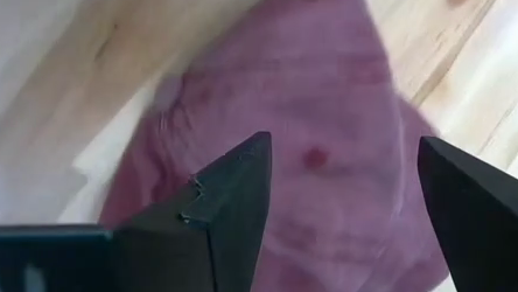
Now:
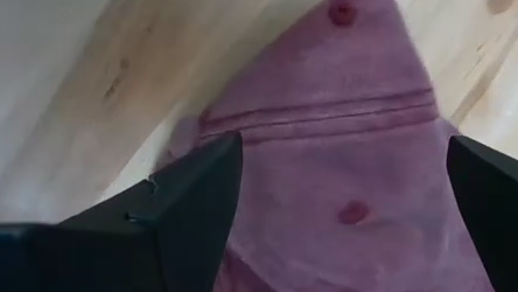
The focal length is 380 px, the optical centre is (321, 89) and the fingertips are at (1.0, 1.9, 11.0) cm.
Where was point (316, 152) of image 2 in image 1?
[285, 105]
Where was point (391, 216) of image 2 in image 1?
[349, 164]
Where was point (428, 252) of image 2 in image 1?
[382, 202]
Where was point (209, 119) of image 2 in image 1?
[192, 73]
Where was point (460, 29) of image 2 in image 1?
[421, 19]
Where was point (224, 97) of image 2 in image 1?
[205, 56]
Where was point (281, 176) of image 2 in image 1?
[251, 122]
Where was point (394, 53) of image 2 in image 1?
[355, 22]
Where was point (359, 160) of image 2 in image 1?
[321, 112]
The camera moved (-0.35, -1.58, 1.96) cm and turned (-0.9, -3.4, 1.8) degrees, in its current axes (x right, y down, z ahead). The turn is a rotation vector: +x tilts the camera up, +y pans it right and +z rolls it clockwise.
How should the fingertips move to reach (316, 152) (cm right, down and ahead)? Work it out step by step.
Same point in image 1: (285, 105)
Lens distortion: small
With the camera's turn undone = (285, 105) rotated by (0.9, 3.4, -1.8) degrees = (308, 100)
Parallax in y = 100 - 152 = -52 px
Pixels from centre = 100 - 89 = 11 px
Depth = (focal length × move down - pixels from centre × move ahead) / parallax = (380 × (-1.58) - 11 × 1.96) / (-52) = (-600.4 - 21.56) / (-52) = -621.96 / (-52) = 12.0 cm
Right of the camera = (x - centre x) × depth / focal length = (316 - 321) × 12.0 / 380 = -0.2 cm
Down from the camera = (y - centre y) × depth / focal length = (152 - 89) × 12.0 / 380 = 2.0 cm
Offset = (right, down, depth) - fingertips = (-0.2, 2.0, 12.0) - (1.0, 1.9, 11.0) = (-1.2, 0.1, 1.0) cm
Between the fingers? maybe
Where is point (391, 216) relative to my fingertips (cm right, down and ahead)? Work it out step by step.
Same point in image 1: (349, 164)
Lens distortion: small
With the camera's turn undone = (349, 164) rotated by (0.9, 3.4, -1.8) degrees = (374, 157)
Parallax in y = 157 - 216 = -59 px
Pixels from centre = 157 - 89 = 68 px
Depth = (focal length × move down - pixels from centre × move ahead) / parallax = (380 × (-1.58) - 68 × 1.96) / (-59) = (-600.4 - 133.28) / (-59) = -733.68 / (-59) = 12.4 cm
Right of the camera = (x - centre x) × depth / focal length = (391 - 321) × 12.4 / 380 = 2.3 cm
Down from the camera = (y - centre y) × depth / focal length = (216 - 89) × 12.4 / 380 = 4.1 cm
Offset = (right, down, depth) - fingertips = (2.3, 4.1, 12.4) - (1.0, 1.9, 11.0) = (1.3, 2.2, 1.4) cm
Between the fingers? no
